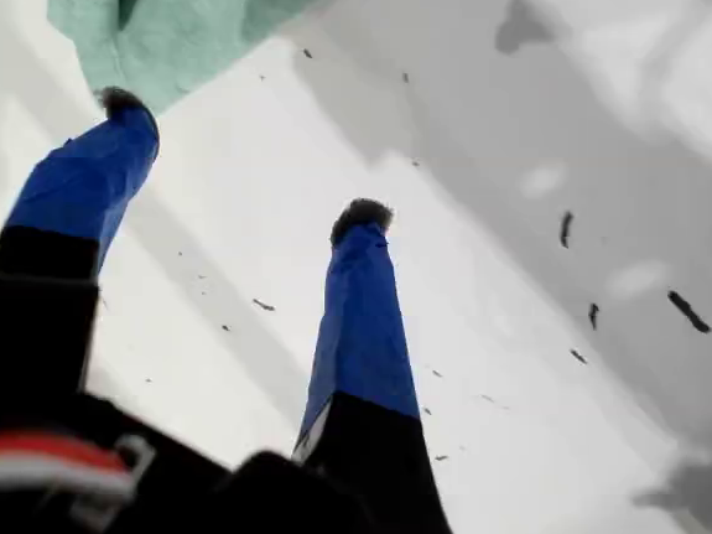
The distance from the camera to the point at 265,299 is 29.2 centimetres.
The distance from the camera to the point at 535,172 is 19.0 centimetres.
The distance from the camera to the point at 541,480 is 25.9 centimetres.
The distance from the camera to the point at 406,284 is 24.0 centimetres.
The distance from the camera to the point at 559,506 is 26.1 centimetres.
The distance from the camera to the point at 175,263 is 31.4 centimetres.
